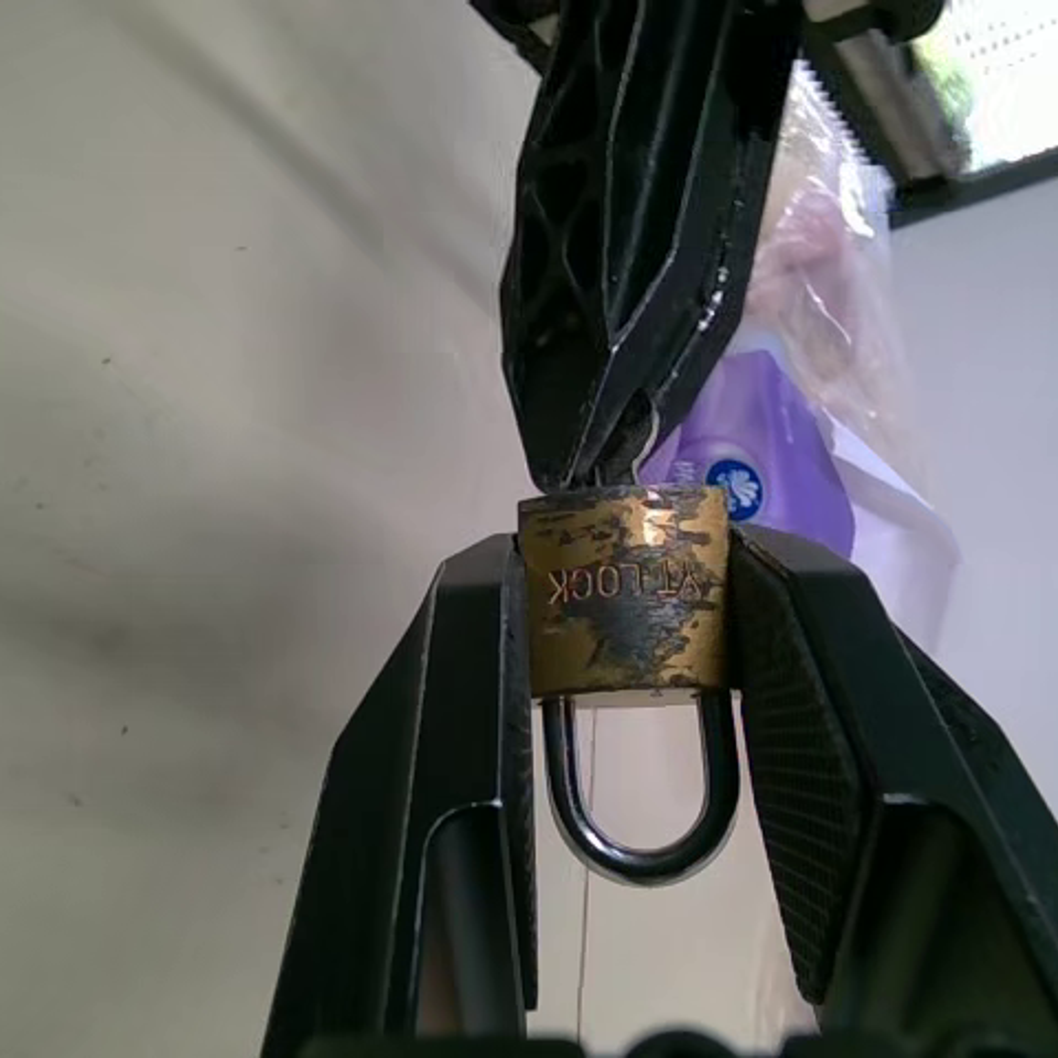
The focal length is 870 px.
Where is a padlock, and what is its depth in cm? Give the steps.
Position in the image: (629, 583)
Endpoints: (621, 488), (638, 882)
Apparent size = √((638 − 621)² + (882 − 488)²) = 394 px
Physical size ≈ 4.3 cm
Distance from the camera = focal length × physical size ÷ apparent size = 870 × 4.3 ÷ 394 = 9.5 cm
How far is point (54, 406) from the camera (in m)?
0.16
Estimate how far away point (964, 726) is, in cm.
6.5
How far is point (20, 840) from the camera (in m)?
0.14
